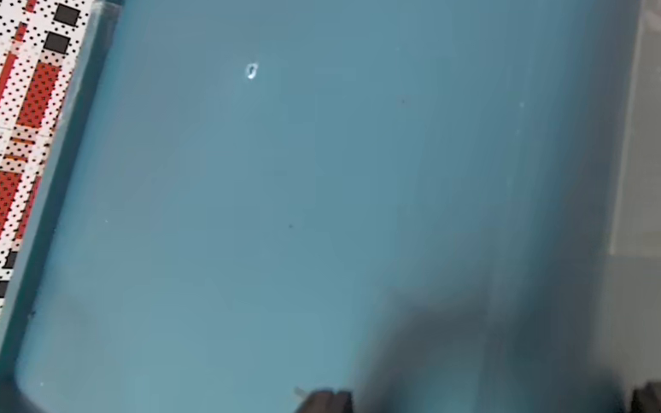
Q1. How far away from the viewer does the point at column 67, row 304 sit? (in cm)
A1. 19.8 cm

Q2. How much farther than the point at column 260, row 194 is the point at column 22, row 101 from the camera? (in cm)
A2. 59.3 cm

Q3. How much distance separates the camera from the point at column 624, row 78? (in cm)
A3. 7.6 cm

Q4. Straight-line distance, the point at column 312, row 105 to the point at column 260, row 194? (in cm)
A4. 2.2 cm

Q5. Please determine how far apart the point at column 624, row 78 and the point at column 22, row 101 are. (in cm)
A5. 75.5 cm

